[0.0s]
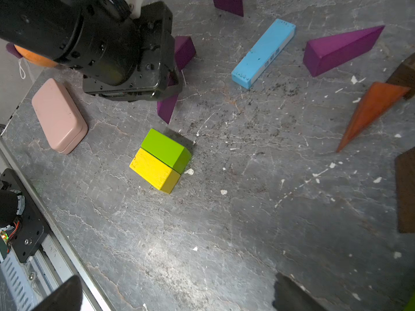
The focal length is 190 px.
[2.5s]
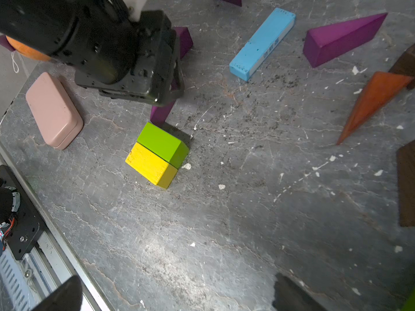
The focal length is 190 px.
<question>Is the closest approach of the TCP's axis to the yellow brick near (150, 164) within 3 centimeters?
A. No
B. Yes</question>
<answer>A.</answer>
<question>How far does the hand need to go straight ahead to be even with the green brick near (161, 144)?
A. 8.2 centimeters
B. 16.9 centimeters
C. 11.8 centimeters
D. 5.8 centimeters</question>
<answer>B.</answer>
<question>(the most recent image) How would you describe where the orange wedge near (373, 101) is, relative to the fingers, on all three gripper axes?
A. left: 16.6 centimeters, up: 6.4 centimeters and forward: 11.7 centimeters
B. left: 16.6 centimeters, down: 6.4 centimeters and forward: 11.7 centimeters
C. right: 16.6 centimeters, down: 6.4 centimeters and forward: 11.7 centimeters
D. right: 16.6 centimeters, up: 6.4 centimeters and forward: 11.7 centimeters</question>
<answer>D.</answer>
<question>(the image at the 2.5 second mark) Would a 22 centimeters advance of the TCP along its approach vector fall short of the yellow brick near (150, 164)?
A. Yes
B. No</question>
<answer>B.</answer>
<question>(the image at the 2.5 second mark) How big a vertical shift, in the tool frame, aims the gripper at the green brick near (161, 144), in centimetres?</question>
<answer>Up: 1.0 centimeters.</answer>
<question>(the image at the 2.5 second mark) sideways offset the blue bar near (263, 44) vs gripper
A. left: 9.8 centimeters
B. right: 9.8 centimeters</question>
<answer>B.</answer>
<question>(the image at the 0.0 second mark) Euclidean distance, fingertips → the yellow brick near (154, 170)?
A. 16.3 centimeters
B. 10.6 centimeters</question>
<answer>A.</answer>
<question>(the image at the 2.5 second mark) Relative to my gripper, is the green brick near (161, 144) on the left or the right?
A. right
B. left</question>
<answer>B.</answer>
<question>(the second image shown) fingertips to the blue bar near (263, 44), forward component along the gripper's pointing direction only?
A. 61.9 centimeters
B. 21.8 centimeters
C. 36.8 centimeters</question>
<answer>B.</answer>
